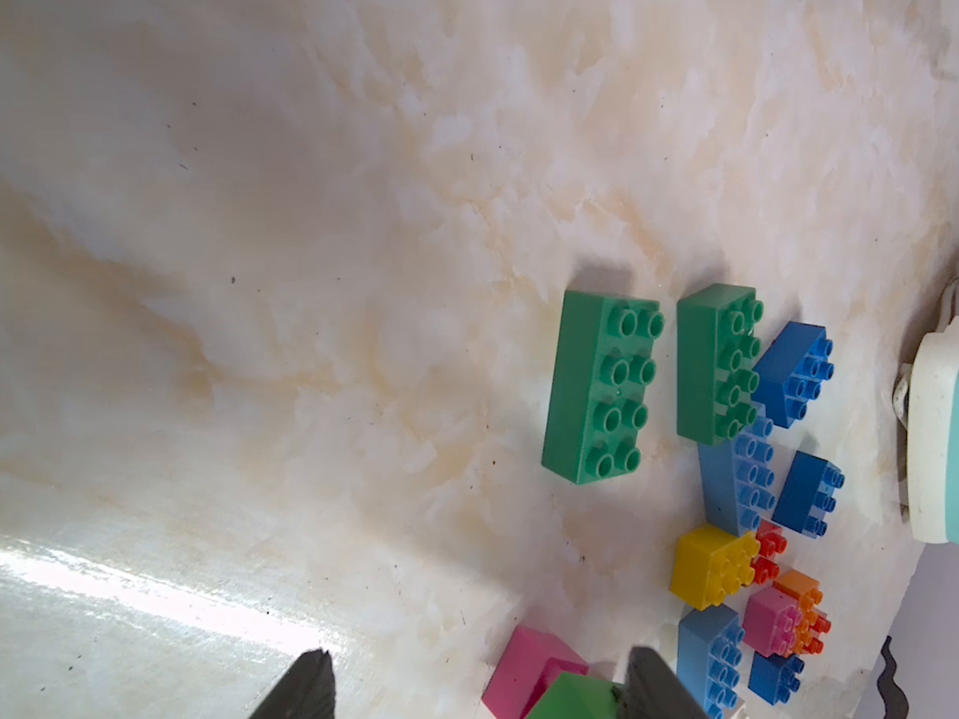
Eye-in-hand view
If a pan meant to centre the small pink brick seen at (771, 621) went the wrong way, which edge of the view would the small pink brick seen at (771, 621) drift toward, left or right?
Right
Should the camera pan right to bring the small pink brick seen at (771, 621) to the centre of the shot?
Yes
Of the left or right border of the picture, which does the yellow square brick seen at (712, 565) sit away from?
Left
